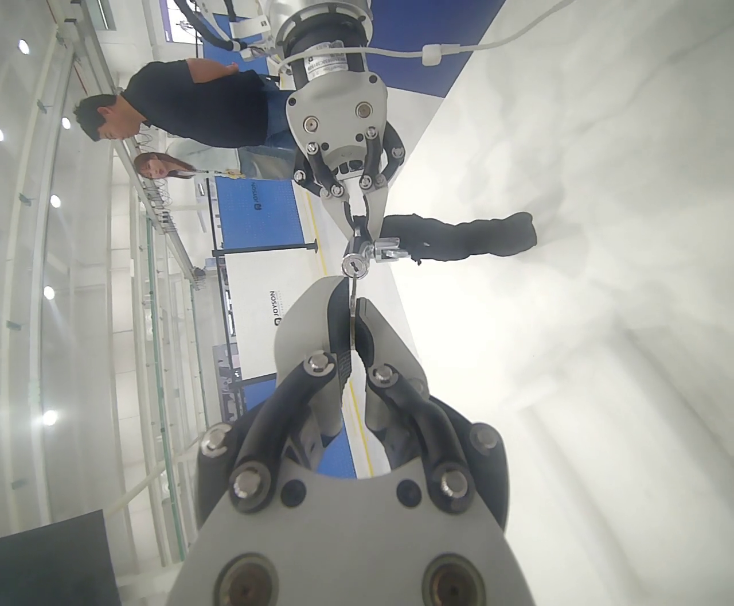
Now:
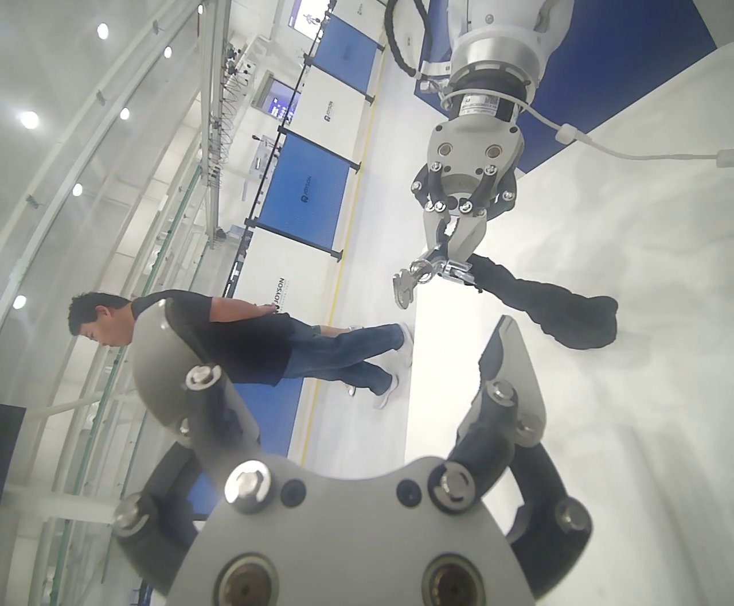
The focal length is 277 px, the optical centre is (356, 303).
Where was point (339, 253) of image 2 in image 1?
[314, 244]
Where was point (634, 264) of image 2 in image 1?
[571, 151]
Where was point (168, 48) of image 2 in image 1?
[65, 119]
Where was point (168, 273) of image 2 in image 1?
[169, 330]
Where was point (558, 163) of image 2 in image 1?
[465, 76]
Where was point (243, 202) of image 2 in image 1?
[205, 233]
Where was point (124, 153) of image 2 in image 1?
[73, 239]
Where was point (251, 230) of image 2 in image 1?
[223, 258]
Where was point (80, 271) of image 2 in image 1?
[90, 365]
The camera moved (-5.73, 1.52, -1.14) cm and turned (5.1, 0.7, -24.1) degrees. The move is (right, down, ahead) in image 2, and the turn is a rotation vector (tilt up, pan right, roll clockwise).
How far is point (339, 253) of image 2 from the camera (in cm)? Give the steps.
Match in image 1: (314, 244)
Lens distortion: small
With the camera's turn undone = (314, 244) rotated by (-5.1, -0.7, 24.1) degrees = (334, 256)
Shift in x = 334 - 339 = -5 px, too small to triangulate
Depth ≈ 352.4 cm
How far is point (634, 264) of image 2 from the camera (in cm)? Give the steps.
Match in image 1: (571, 151)
Lens distortion: too large to triangulate
Depth ≈ 29.1 cm
